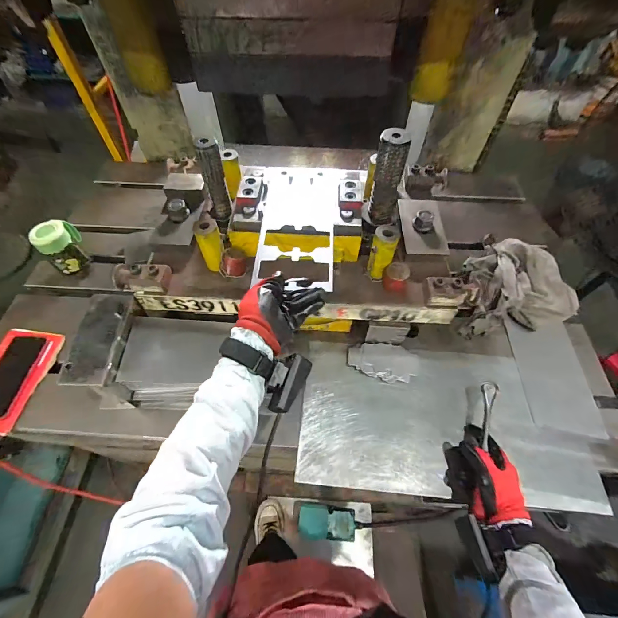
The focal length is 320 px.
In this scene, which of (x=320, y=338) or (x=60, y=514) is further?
(x=60, y=514)

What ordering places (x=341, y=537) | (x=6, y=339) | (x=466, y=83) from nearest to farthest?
(x=6, y=339) → (x=466, y=83) → (x=341, y=537)

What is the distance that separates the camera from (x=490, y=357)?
62.4 cm

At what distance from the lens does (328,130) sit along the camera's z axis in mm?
2015

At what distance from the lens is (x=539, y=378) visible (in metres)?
0.667

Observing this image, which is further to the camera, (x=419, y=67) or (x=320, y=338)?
(x=320, y=338)

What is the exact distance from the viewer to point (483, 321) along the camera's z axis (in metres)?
0.678

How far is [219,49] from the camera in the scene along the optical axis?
34.4cm

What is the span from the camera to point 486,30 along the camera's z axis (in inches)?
27.62

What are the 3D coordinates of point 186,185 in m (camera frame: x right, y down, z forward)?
(-0.253, -0.254, 0.664)

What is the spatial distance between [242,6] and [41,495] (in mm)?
1615

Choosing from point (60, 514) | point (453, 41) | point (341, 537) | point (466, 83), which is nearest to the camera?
point (453, 41)

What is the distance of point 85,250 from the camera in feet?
2.510

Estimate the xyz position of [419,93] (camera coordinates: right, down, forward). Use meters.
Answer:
(0.116, -0.227, 0.338)

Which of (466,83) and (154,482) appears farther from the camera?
(466,83)

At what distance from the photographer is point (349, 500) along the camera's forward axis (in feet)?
4.074

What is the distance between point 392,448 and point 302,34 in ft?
1.943

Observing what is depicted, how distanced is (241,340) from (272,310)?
59 millimetres

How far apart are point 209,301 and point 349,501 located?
1060mm

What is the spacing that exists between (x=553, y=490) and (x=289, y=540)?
938 mm

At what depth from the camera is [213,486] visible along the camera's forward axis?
29.9 cm

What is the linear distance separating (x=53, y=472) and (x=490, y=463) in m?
1.528

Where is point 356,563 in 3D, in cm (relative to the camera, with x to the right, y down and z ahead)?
(16.5, 88.2, 111.5)
